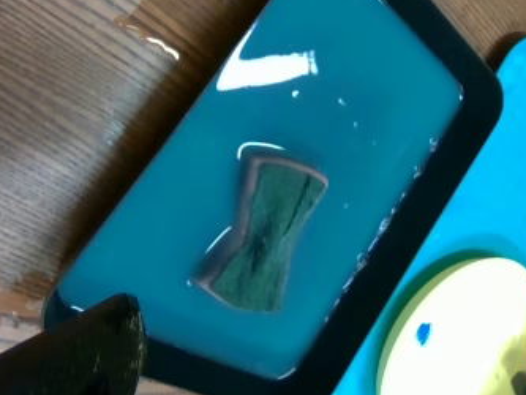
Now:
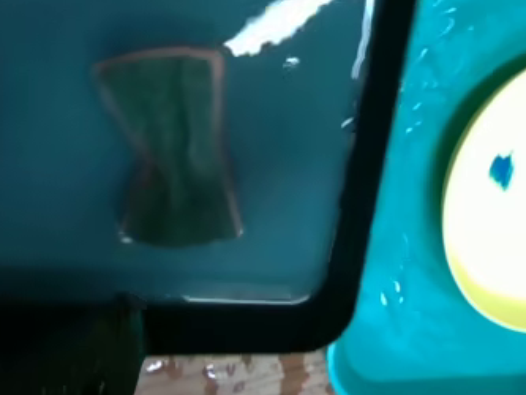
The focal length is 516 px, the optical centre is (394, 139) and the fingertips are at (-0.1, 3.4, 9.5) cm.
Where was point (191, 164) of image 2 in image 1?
[280, 249]
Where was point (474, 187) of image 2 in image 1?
[408, 338]
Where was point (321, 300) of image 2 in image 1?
[291, 383]
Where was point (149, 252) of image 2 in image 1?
[199, 300]
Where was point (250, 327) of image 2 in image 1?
[233, 384]
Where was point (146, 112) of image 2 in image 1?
[276, 203]
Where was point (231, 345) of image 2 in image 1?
[220, 394]
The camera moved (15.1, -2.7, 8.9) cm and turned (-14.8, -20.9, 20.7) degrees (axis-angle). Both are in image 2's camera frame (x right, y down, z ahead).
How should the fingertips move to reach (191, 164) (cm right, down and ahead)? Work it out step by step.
Same point in image 1: (280, 249)
Lens distortion: small
With the camera's turn undone = (280, 249) rotated by (14.8, 20.9, -20.7) degrees = (489, 114)
Parallax in x = 489 - 191 = 298 px
Pixels from centre = 489 - 394 = 95 px
Depth = (focal length · move right - pixels from centre · move ahead) / parallax = (516 · 15.1 - 95 · 8.9) / 298 = (7791.6 - 845.5) / 298 = 6946.1 / 298 = 23.3 cm
Right of the camera = (x - centre x) · depth / focal length = (191 - 394) · 23.3 / 516 = -9.2 cm
Down from the camera = (y - centre y) · depth / focal length = (164 - 139) · 23.3 / 516 = 1.1 cm
Offset = (right, down, depth) - fingertips = (-9.2, 1.1, 23.3) - (-0.1, 3.4, 9.5) = (-9.1, -2.3, 13.8) cm
Between the fingers? no
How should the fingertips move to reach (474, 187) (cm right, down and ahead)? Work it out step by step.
Same point in image 1: (408, 338)
Lens distortion: small
With the camera's turn undone = (408, 338) rotated by (14.8, 20.9, -20.7) degrees = (648, 156)
Parallax in x = 648 - 474 = 174 px
Pixels from centre = 648 - 394 = 254 px
Depth = (focal length · move right - pixels from centre · move ahead) / parallax = (516 · 15.1 - 254 · 8.9) / 174 = (7791.6 - 2260.6) / 174 = 5531 / 174 = 31.8 cm
Right of the camera = (x - centre x) · depth / focal length = (474 - 394) · 31.8 / 516 = 4.9 cm
Down from the camera = (y - centre y) · depth / focal length = (187 - 139) · 31.8 / 516 = 3.0 cm
Offset = (right, down, depth) - fingertips = (4.9, 3.0, 31.8) - (-0.1, 3.4, 9.5) = (5.0, -0.4, 22.3) cm
Between the fingers? no
